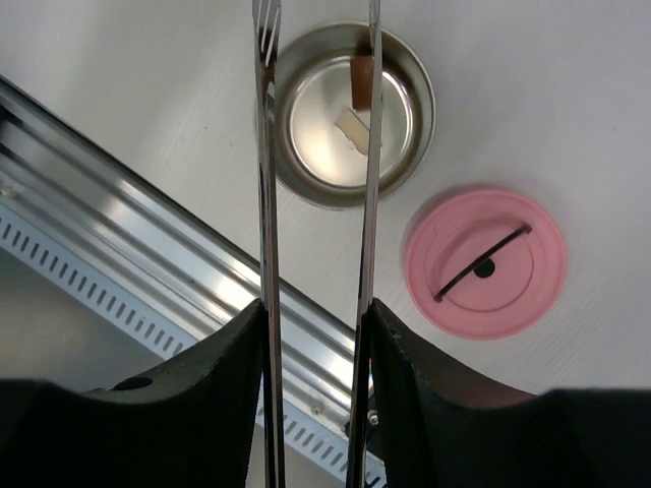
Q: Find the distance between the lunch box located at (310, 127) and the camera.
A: 0.314 m
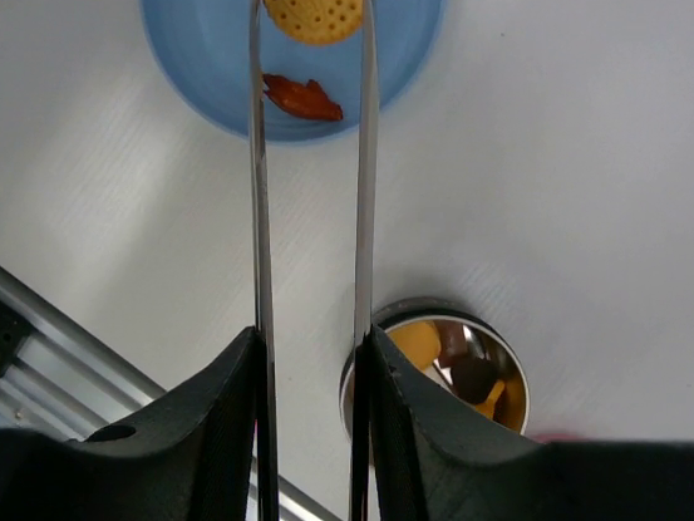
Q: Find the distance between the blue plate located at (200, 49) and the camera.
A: 0.339 m
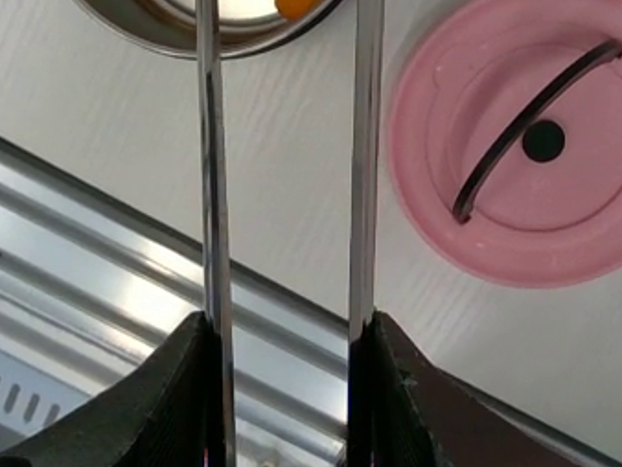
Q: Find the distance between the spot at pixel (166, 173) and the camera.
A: 0.320 m
